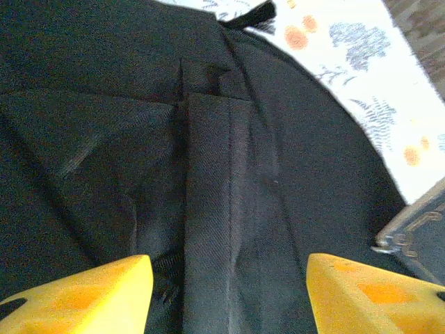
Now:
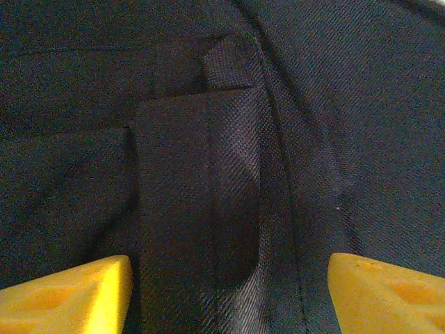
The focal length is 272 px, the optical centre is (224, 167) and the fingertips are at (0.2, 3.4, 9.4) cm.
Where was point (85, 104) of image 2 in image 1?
[131, 83]
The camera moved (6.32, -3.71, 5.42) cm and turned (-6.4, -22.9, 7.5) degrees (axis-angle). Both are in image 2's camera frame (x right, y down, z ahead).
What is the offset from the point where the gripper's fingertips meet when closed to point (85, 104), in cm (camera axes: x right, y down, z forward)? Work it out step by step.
Match in image 1: (131, 83)
Lens distortion: small
Corrected for the turn = (131, 83) rotated by (6.4, 22.9, -7.5) degrees = (230, 60)
Disparity in x = 230 - 85 = 145 px
Pixels from centre = 230 - 224 = 6 px
Depth = (focal length × move right - pixels from centre × move ahead) / disparity = (272 × 6.32 - 6 × 5.42) / 145 = (1719.04 - 32.52) / 145 = 1686.52 / 145 = 11.6 cm
Right of the camera = (x - centre x) × depth / focal length = (85 - 224) × 11.6 / 272 = -5.9 cm
Down from the camera = (y - centre y) × depth / focal length = (104 - 167) × 11.6 / 272 = -2.7 cm
Offset = (right, down, depth) - fingertips = (-5.9, -2.7, 11.6) - (0.2, 3.4, 9.4) = (-6.1, -6.1, 2.2) cm
Would closing now pinch that exact spot? no
